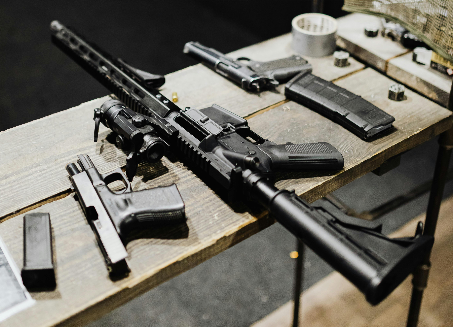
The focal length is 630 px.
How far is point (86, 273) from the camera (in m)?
0.699
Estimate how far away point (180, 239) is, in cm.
73.4
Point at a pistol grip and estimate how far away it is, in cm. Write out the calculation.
Pixel: (305, 156)
Edge pixels: (258, 146), (344, 160)
Apparent size = √((344 - 258)² + (160 - 146)²) = 87 px
Physical size ≈ 11.1 cm
Distance from the camera = focal length × physical size / apparent size = 630 × 11.1 / 87 = 80.4 cm
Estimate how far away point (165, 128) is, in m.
0.823
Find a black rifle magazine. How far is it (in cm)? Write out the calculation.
Pixel: (338, 105)
Edge pixels: (288, 82), (388, 129)
Apparent size = √((388 - 288)² + (129 - 82)²) = 110 px
Physical size ≈ 15.9 cm
Distance from the camera = focal length × physical size / apparent size = 630 × 15.9 / 110 = 91.1 cm
